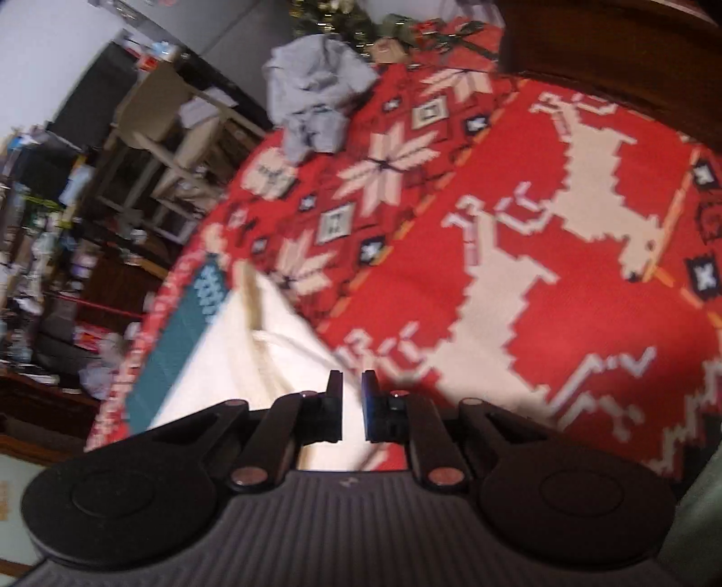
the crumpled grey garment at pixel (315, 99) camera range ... 0.305 m.
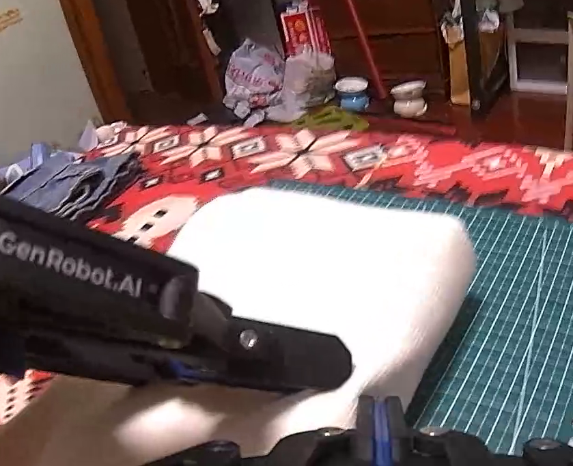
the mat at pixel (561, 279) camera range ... 0.231 m.
